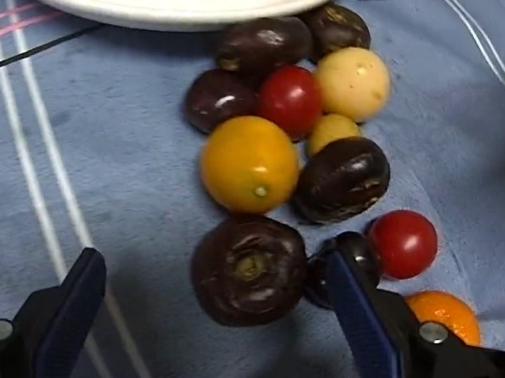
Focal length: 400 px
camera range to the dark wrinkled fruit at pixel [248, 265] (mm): 138
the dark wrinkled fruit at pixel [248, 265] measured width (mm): 42
